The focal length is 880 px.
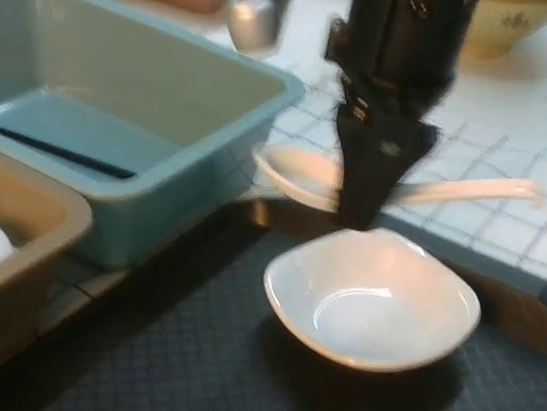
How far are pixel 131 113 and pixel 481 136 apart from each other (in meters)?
0.330

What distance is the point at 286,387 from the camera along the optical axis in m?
0.554

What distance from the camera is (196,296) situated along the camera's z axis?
63.3 centimetres

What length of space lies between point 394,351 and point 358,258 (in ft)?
0.284

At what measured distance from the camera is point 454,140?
0.830 metres

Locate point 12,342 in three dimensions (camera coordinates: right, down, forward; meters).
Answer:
(-0.166, 0.088, 0.568)

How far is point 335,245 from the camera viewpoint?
630 mm

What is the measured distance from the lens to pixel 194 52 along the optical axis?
30.54 inches

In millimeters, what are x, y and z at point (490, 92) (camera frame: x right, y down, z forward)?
(224, -116, 919)

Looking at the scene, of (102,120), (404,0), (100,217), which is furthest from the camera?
(102,120)

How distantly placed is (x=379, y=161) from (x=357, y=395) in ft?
0.537

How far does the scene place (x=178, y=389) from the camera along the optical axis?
55.2 centimetres

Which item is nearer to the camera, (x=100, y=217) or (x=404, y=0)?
(x=404, y=0)

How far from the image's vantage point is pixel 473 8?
17.27 inches

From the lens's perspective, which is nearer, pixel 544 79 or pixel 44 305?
pixel 44 305

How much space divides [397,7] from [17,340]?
0.321 metres

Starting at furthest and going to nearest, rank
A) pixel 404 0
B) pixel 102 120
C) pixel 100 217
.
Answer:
1. pixel 102 120
2. pixel 100 217
3. pixel 404 0

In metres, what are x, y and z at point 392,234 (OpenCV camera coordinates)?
(0.084, 0.020, 0.624)

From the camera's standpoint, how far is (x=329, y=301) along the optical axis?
23.84 inches

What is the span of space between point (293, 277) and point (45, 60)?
0.402m

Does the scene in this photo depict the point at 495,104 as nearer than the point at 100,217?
No

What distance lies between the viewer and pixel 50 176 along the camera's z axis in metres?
0.579

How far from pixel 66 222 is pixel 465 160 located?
396mm
